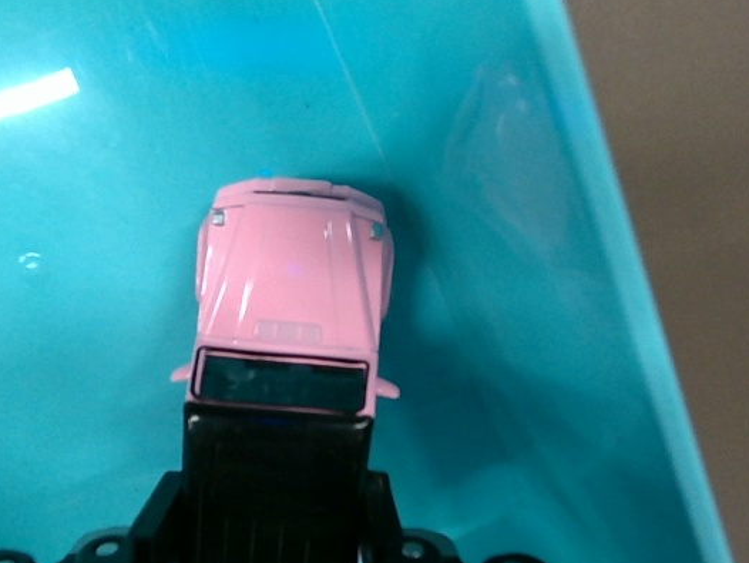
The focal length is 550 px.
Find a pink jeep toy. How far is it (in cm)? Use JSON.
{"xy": [292, 252], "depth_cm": 13.9}
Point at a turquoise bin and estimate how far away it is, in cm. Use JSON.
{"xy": [59, 110], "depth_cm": 15.6}
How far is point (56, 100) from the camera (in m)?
0.155
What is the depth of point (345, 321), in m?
0.138
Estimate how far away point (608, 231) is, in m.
0.112
